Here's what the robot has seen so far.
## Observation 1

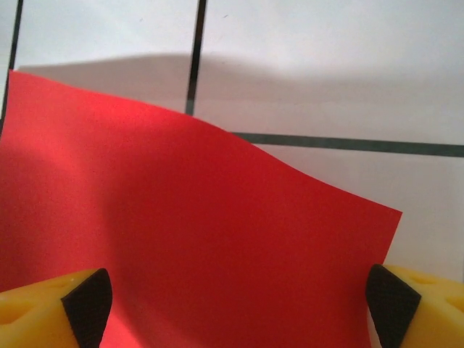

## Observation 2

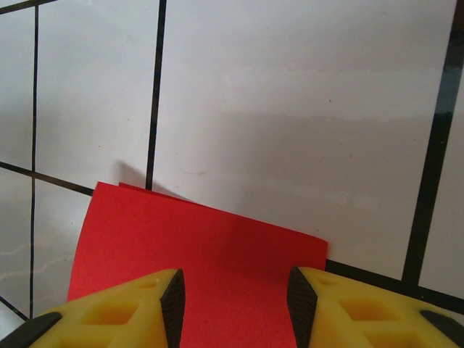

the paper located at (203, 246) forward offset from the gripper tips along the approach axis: 18 mm
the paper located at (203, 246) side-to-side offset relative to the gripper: 13 mm to the left
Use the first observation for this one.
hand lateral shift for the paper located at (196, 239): 16 mm to the left
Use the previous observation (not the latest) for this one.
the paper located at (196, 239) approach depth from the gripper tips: 20 mm
